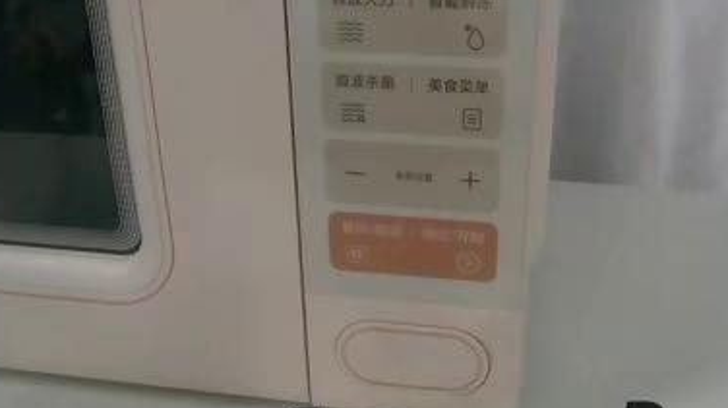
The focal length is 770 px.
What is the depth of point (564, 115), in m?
0.609
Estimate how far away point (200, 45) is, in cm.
24.8
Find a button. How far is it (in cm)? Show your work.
Location: (413, 356)
Edges: (335, 349), (489, 363)
Size in the image = √((489 − 335)² + (363 − 349)²) = 155 px
Real size ≈ 5.8 cm
Distance = focal length × real size ÷ size in the image = 770 × 5.8 ÷ 155 = 28.8 cm
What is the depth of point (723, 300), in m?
0.396
